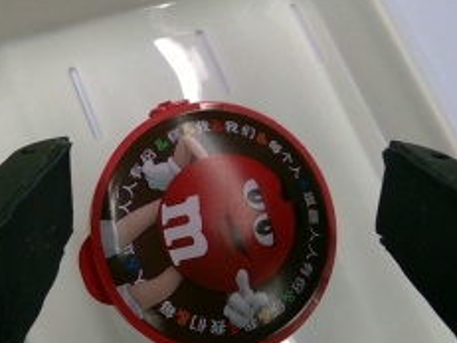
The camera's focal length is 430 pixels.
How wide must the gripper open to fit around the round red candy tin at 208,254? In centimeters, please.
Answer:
6.4 centimetres, roughly.
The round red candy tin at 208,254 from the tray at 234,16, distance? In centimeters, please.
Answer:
Looks like 14.6 centimetres.
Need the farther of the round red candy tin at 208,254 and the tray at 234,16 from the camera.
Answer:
I think the tray.
